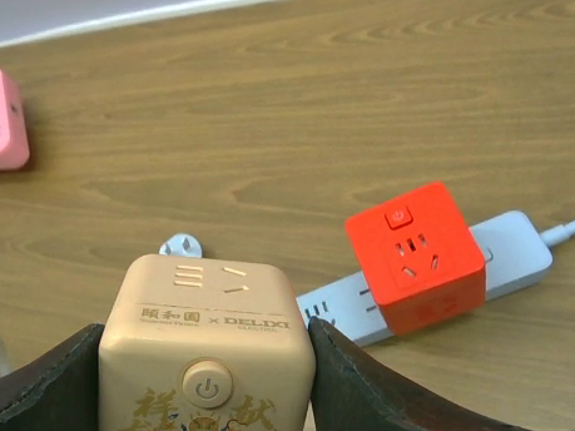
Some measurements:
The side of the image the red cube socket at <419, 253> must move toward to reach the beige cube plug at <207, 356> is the left.
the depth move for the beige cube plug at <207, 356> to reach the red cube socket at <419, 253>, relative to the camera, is farther
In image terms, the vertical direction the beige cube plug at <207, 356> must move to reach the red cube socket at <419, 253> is up.
